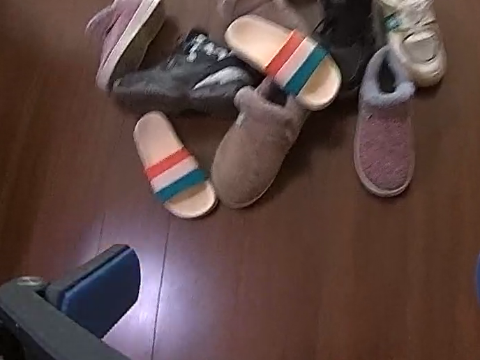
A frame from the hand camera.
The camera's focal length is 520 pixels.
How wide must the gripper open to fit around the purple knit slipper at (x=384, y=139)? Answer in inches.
My estimate is 3.7in.
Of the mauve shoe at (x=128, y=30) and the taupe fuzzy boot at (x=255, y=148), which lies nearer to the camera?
Looks like the taupe fuzzy boot.
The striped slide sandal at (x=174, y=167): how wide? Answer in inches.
Best guess: 3.9in.
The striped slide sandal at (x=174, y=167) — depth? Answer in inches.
36.8in or so.
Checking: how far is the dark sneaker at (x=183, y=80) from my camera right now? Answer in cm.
It's 94.4cm away.
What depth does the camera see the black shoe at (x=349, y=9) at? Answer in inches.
Around 34.6in.
